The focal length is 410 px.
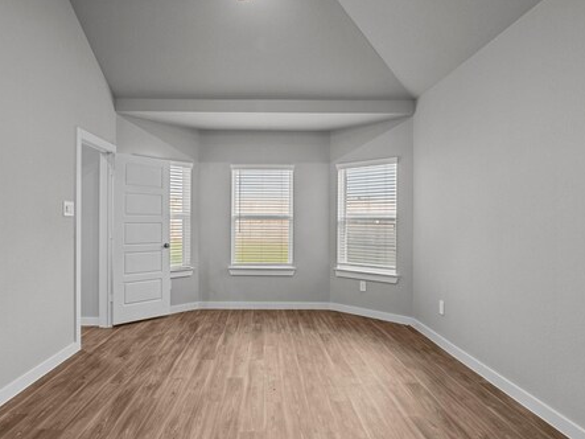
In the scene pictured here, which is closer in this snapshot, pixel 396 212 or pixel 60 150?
pixel 60 150

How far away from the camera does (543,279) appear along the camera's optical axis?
2.76m

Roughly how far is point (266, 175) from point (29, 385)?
3.66 m

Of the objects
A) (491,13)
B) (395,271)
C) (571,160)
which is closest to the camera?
(571,160)

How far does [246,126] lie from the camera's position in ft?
17.4

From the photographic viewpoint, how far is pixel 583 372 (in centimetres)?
244

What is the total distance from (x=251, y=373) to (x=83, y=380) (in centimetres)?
131

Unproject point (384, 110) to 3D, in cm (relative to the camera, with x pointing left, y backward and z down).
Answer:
(-107, -484, -127)

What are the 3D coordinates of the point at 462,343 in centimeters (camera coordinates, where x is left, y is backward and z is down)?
(-150, -376, 109)

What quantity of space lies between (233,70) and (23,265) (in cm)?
278

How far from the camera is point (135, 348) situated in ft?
12.7

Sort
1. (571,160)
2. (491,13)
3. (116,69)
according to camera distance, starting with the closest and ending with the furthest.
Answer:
(571,160)
(491,13)
(116,69)

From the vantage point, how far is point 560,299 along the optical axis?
261 centimetres

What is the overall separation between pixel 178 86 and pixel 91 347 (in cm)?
288

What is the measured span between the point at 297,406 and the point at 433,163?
2.85 m

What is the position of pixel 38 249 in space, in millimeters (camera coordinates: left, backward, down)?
(1983, -3079, 231)

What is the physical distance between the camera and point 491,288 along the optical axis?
3.32 meters

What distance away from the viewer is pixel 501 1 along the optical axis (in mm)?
2959

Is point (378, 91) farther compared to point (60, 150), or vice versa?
point (378, 91)

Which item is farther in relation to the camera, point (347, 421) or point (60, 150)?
point (60, 150)

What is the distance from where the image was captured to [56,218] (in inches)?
131

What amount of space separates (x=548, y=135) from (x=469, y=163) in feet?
3.17

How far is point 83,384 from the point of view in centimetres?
303
